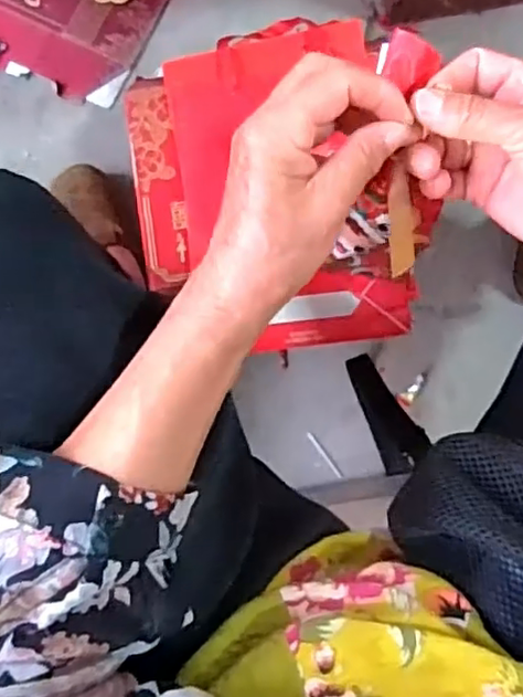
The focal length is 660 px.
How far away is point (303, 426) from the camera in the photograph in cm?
80.5

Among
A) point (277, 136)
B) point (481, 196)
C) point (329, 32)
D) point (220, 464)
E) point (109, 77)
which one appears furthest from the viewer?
point (109, 77)

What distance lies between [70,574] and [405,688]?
0.522ft

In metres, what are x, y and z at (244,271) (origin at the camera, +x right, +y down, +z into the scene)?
(-0.008, -0.036, 0.297)

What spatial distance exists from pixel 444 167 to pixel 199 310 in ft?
0.49

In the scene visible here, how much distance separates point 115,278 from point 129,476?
0.393 ft

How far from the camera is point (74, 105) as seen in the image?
82.3 centimetres

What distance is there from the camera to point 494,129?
28.8cm

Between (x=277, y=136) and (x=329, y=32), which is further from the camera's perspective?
(x=329, y=32)

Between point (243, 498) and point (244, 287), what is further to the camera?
point (243, 498)

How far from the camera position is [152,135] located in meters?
0.61

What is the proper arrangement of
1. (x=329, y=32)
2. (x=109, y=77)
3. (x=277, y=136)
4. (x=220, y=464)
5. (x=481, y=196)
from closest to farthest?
(x=277, y=136)
(x=481, y=196)
(x=220, y=464)
(x=329, y=32)
(x=109, y=77)

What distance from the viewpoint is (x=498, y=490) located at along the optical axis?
0.37 meters

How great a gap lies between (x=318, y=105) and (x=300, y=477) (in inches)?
22.83

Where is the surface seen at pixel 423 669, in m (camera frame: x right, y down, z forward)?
(0.075, 0.145, 0.323)

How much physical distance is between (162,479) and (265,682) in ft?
0.35

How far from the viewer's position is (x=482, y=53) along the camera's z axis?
1.026ft

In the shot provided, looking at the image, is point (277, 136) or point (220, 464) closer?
point (277, 136)

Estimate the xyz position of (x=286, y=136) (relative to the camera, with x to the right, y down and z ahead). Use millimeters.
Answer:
(11, -95, 285)

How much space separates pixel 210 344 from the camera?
0.30m

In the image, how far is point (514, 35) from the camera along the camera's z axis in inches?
31.39

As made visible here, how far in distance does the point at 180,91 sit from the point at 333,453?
1.464 feet

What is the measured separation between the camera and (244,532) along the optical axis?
41.6 cm
